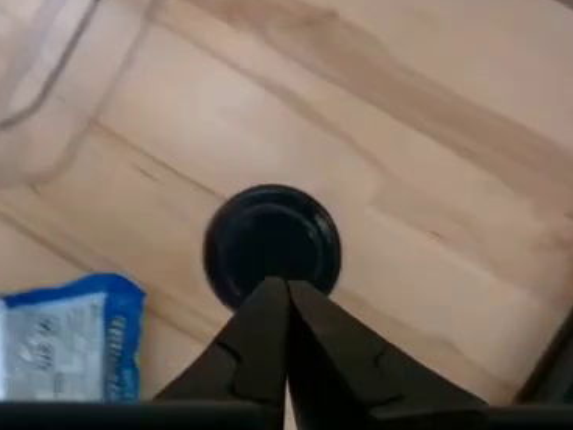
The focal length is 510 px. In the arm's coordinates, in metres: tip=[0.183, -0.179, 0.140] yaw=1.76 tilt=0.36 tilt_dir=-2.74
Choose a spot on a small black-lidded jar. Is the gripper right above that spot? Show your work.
Small black-lidded jar: at (271, 240)
Going straight down, the gripper lands at: (283, 248)
Error right in the picture ≈ -0.005 m
Error up in the picture ≈ 0.010 m
Picture right, in the arm's axes = (cos(yaw), sin(yaw)) = (cos(1.76), sin(1.76)) = (-0.188, 0.982)
Picture up, in the arm's axes = (-sin(yaw), cos(yaw)) = (-0.982, -0.188)
Move = error right × picture right + error up × picture up = -0.005 × (-0.188, 0.982) + 0.010 × (-0.982, -0.188) = (-0.009, -0.007) m
Goal = tip + move = (0.183, -0.179) + (-0.009, -0.007) = (0.174, -0.186) m
Length of the move = √((-0.009)² + (-0.007)²) = 0.011 m
Lined up (within 0.02 m)? 0.011 < 0.02, so yes
